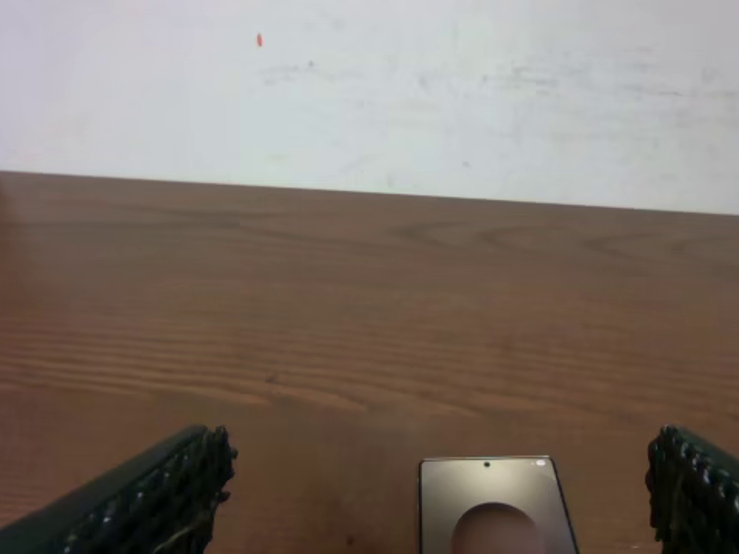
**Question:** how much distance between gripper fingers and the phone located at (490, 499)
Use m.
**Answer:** Around 0.183m to the phone located at (490, 499).

